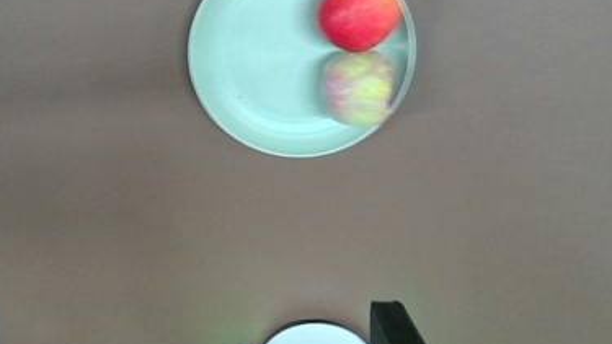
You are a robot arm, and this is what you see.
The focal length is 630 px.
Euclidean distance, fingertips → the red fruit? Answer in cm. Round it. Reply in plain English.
From the fingertips, the distance to the red fruit comes to 43 cm.
